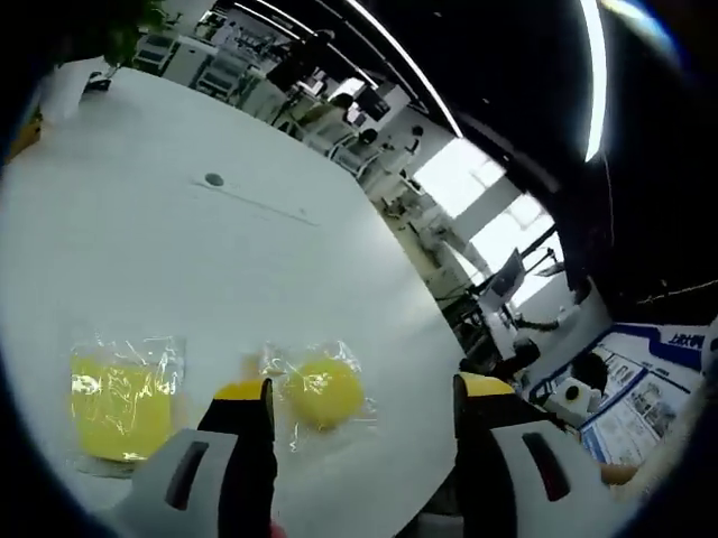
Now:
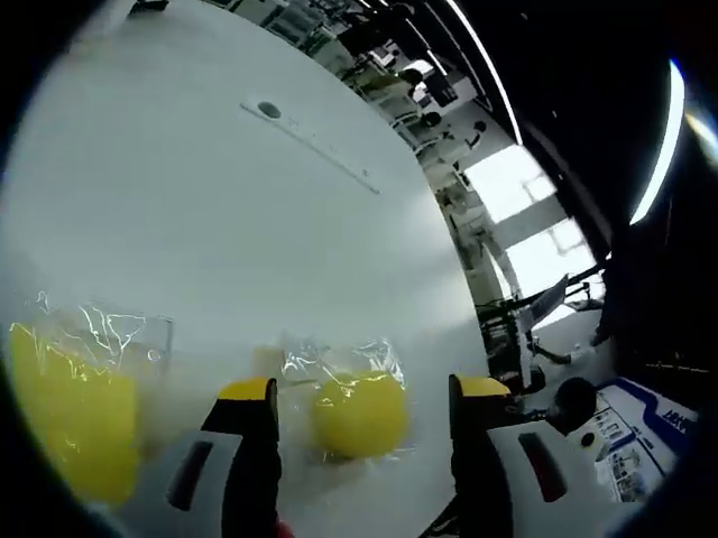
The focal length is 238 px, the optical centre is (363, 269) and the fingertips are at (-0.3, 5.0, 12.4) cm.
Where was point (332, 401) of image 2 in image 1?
[297, 386]
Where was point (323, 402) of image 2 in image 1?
[291, 388]
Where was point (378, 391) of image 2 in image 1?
[331, 373]
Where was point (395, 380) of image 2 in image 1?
[347, 365]
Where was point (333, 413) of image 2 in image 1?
[300, 395]
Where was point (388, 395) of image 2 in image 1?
[341, 375]
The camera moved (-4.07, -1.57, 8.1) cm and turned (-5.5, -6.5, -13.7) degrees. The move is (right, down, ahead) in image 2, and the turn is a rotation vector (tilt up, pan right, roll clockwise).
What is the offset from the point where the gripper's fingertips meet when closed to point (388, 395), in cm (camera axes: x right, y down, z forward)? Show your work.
Same point in image 1: (341, 375)
Lens distortion: too large to triangulate
Depth by eye ~ 17.6 cm
Right of the camera ~ 2.1 cm
Down from the camera ~ 10.4 cm
Offset = (right, down, depth) - fingertips = (2.1, 10.4, 17.6) - (-0.3, 5.0, 12.4) = (2.4, 5.4, 5.2) cm
Would closing now pinch that exact spot? no
